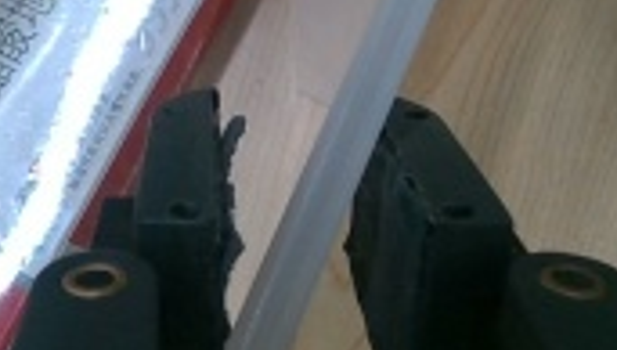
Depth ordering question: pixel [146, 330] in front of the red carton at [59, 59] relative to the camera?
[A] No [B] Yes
B
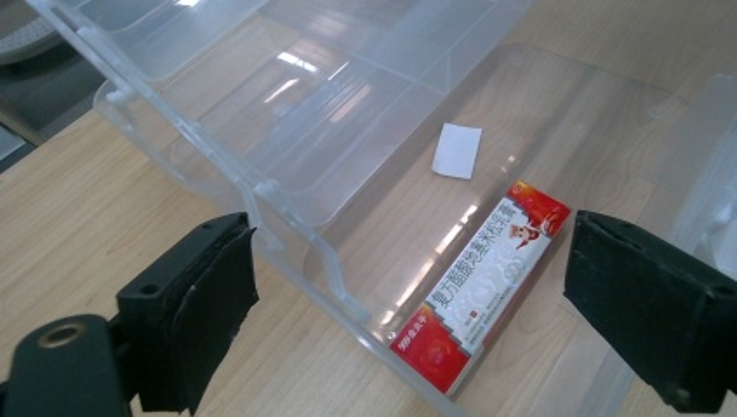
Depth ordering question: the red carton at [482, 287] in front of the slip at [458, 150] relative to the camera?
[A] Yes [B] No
A
